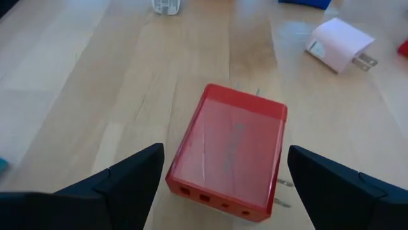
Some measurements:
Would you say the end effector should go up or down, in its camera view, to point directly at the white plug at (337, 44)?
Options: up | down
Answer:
up
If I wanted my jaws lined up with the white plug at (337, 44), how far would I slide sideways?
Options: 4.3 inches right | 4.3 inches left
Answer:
4.3 inches right
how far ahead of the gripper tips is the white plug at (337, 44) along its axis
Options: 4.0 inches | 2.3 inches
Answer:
4.0 inches
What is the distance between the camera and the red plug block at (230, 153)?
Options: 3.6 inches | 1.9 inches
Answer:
3.6 inches
